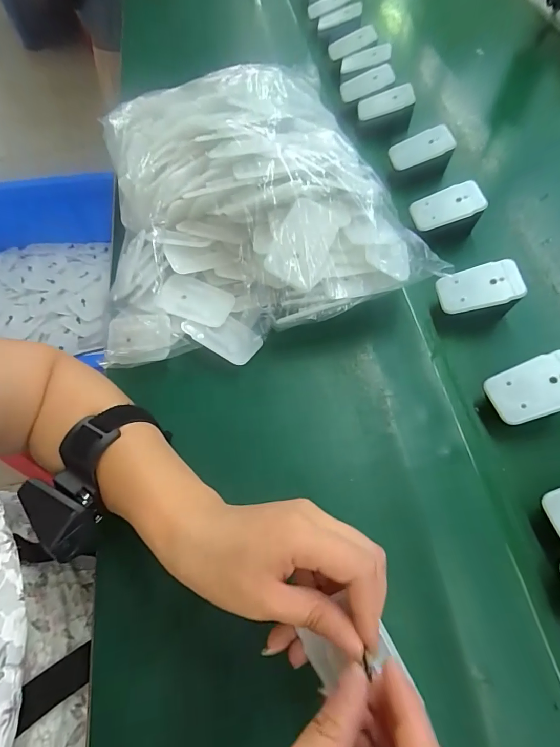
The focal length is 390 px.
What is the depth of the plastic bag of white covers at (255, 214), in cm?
37.8
